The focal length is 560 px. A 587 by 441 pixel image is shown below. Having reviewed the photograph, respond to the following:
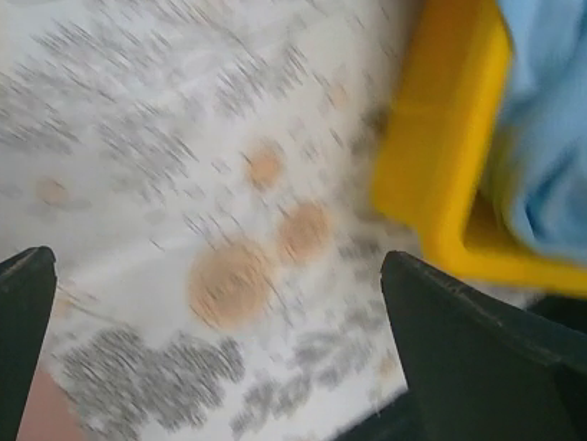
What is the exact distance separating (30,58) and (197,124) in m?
0.068

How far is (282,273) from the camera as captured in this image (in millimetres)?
264

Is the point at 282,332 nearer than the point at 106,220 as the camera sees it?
No

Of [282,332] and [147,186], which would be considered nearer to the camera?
[147,186]

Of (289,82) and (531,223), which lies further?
(531,223)

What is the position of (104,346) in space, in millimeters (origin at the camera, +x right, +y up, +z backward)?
(-78, -52, -225)

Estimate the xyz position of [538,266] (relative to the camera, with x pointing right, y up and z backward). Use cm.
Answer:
(10.5, -1.9, -25.7)

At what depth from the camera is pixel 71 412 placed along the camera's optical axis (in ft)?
0.730

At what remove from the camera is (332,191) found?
26.9 cm

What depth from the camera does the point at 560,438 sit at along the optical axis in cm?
7.8

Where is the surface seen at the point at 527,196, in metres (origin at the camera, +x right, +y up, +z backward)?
(0.103, 0.011, -0.264)

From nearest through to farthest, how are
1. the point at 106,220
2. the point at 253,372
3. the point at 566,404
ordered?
the point at 566,404 → the point at 106,220 → the point at 253,372

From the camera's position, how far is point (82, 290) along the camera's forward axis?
8.45 inches

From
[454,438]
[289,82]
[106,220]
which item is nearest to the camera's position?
[454,438]

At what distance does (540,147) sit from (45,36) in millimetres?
205

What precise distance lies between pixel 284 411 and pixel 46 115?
0.181 metres

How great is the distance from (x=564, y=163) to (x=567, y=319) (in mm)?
162

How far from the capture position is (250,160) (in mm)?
242

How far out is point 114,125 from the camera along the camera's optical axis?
207 mm

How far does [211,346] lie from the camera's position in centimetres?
25.2

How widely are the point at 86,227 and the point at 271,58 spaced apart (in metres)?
0.104

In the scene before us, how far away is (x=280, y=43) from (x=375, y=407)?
199 mm

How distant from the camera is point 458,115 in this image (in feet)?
0.730
